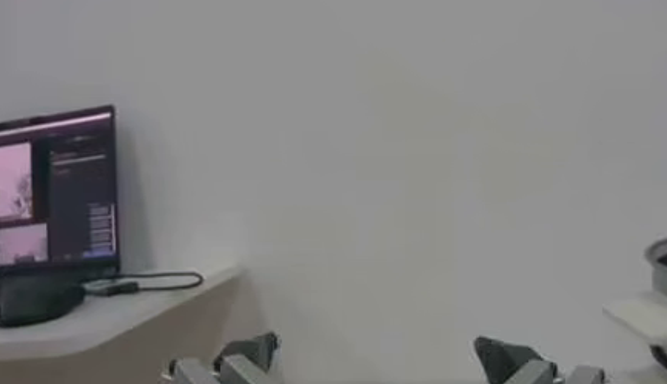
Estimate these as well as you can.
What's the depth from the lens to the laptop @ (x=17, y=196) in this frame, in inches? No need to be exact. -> Approximately 33in.
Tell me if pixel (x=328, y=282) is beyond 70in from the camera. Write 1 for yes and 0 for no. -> 0
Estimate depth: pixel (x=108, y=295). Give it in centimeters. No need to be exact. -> Around 60cm.
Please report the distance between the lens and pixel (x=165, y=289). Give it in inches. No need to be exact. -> Maybe 23in.
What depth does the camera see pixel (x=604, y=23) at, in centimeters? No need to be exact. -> It's about 68cm away.
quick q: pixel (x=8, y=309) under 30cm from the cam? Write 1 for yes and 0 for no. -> 0
